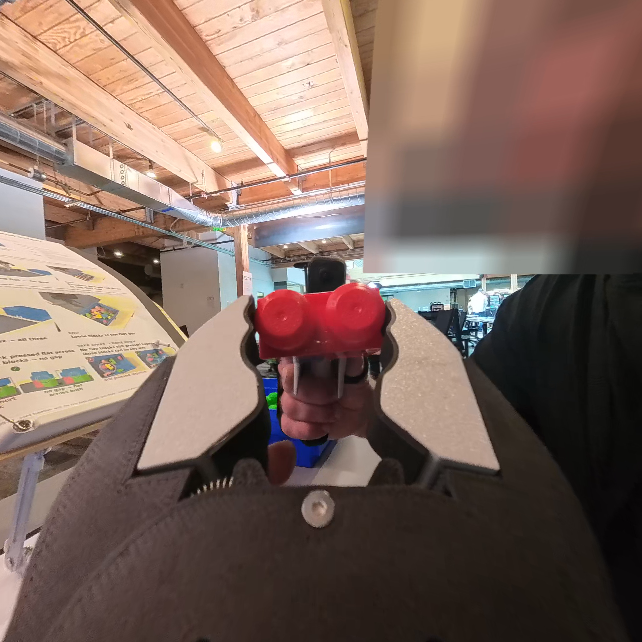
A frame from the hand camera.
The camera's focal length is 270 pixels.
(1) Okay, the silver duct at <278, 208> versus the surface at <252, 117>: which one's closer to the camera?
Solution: surface at <252, 117>
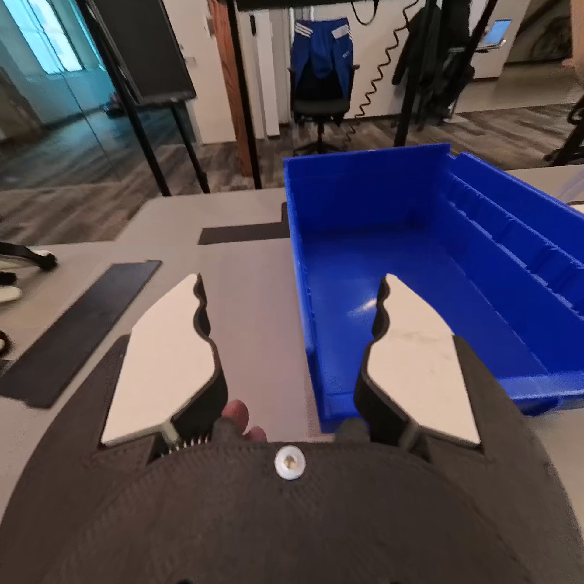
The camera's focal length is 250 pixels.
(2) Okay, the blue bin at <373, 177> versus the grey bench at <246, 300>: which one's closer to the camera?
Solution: grey bench
